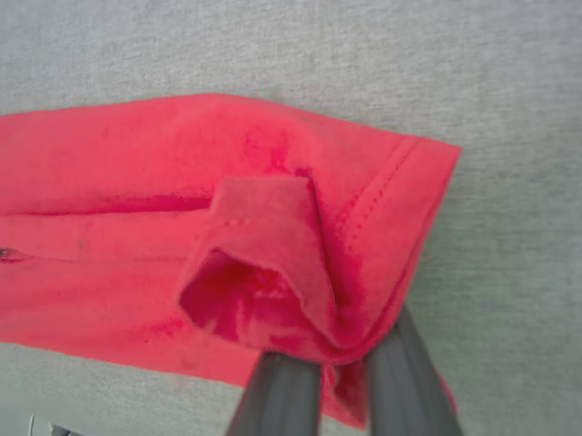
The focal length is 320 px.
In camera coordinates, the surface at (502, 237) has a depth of 10.6 centimetres.
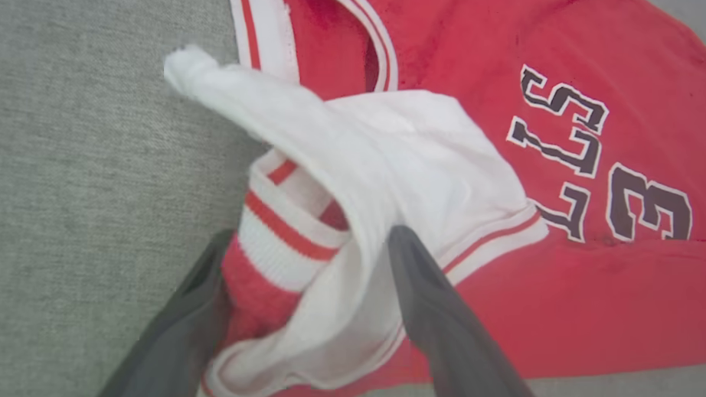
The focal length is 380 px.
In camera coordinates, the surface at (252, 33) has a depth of 15.1 centimetres.
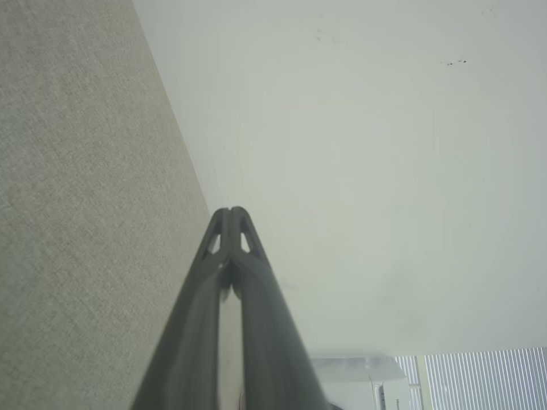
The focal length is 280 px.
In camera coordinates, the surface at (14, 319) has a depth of 13.2 centimetres.
